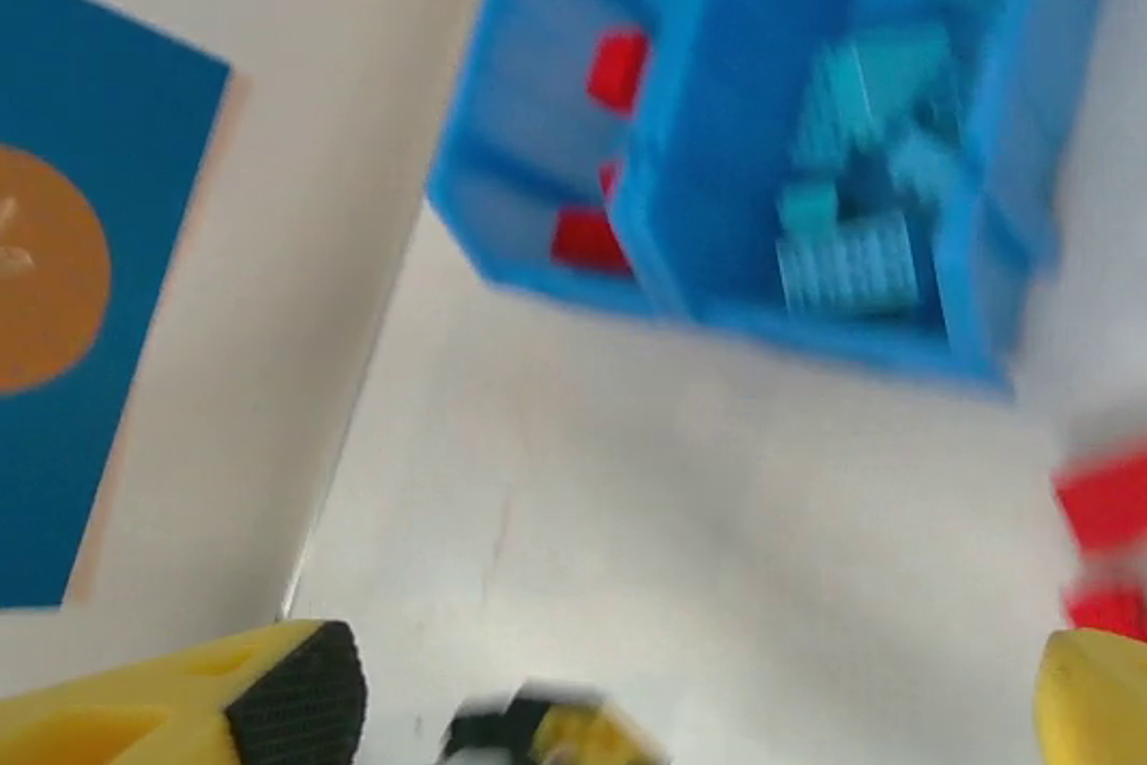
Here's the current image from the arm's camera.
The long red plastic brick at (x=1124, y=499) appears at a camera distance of 30.4 centimetres.
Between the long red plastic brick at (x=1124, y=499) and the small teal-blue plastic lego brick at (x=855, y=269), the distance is 13.9 centimetres.
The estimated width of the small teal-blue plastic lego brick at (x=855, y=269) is 4.0 centimetres.
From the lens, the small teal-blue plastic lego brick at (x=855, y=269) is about 36.7 centimetres away.
